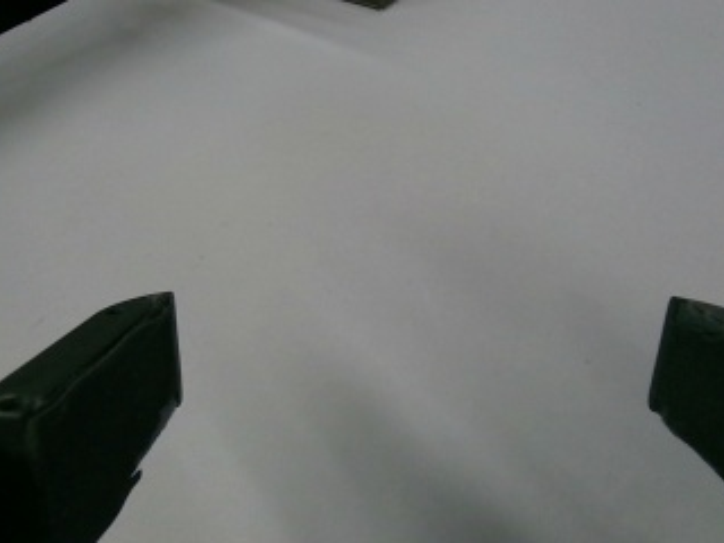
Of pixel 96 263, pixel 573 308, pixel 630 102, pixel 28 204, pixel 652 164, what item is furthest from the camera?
pixel 28 204

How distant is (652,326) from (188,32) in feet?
1.164

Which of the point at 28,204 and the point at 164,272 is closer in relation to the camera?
the point at 164,272

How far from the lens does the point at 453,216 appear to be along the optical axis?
0.612 ft

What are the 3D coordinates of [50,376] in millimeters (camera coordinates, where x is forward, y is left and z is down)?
(62, 39, 13)

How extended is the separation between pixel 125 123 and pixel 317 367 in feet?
0.737

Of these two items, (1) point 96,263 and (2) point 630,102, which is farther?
(1) point 96,263

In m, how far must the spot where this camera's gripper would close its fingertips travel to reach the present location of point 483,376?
0.050

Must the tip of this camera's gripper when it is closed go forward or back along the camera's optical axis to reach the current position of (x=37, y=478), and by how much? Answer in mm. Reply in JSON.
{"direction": "back", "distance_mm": 57}

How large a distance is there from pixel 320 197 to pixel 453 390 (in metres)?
0.105

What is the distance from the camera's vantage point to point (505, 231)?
17.5 centimetres

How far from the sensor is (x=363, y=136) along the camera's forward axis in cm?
23.0

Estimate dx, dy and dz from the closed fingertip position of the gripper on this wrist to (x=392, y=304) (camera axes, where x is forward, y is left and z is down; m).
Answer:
(0.058, -0.001, 0.005)

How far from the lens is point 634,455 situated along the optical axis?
0.404ft

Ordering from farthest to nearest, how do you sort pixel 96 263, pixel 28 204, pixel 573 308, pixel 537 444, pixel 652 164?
pixel 28 204 > pixel 96 263 > pixel 652 164 > pixel 573 308 > pixel 537 444

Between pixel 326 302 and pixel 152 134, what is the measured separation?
17.5 centimetres

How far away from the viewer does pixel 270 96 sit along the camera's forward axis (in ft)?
0.897

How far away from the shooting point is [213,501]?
146mm

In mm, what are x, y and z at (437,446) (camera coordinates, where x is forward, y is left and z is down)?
(138, -21, 49)

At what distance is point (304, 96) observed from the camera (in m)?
0.264

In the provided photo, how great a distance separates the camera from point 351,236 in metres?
0.194

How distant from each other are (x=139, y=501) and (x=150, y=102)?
24.4 cm

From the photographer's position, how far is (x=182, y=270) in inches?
8.22

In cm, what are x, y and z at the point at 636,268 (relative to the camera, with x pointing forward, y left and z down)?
(15.3, -8.6, -0.1)

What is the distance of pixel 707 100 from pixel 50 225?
30.6 centimetres

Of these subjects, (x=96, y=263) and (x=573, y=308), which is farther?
(x=96, y=263)

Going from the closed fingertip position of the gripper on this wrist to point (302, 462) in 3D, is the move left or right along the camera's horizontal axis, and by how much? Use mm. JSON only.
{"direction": "left", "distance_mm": 27}
